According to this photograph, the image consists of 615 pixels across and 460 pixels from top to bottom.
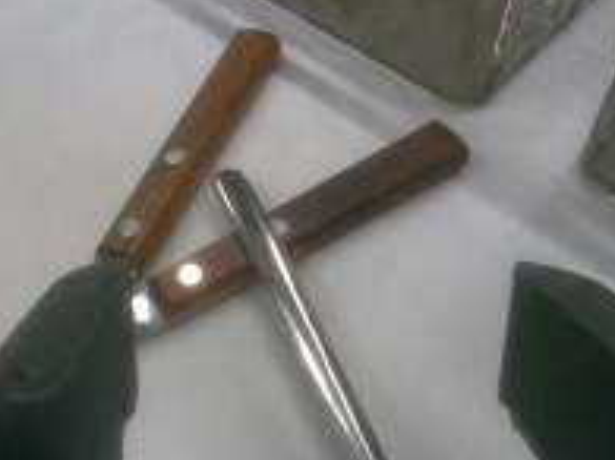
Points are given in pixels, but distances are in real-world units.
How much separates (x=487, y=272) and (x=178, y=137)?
0.096 meters

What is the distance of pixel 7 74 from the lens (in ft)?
0.780

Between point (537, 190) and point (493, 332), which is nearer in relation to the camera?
point (493, 332)

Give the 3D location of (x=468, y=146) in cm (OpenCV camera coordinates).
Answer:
(4.8, -2.5, 21.3)

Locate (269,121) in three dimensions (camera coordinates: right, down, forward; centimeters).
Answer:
(-1.3, -3.5, 22.1)

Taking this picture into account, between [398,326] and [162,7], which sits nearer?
[398,326]

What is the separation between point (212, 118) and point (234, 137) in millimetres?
12

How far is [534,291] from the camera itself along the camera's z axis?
0.095 m

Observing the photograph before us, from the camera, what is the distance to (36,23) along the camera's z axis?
25.3 cm

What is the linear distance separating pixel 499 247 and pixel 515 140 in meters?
0.040

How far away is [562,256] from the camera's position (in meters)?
0.190

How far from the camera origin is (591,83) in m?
0.227

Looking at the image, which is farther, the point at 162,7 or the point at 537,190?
the point at 162,7

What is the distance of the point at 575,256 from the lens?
190 mm

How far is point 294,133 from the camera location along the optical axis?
218mm

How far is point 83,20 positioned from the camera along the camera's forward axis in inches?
9.96

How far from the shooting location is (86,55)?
242 mm

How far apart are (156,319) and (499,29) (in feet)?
0.407

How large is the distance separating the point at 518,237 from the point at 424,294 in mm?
32

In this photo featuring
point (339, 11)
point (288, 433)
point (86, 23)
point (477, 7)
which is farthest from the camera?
point (86, 23)

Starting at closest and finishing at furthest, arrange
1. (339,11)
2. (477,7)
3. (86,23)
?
(477,7), (339,11), (86,23)

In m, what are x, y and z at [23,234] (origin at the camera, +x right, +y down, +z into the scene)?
(-0.084, 0.001, 0.197)

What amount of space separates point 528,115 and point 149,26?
13.5 centimetres
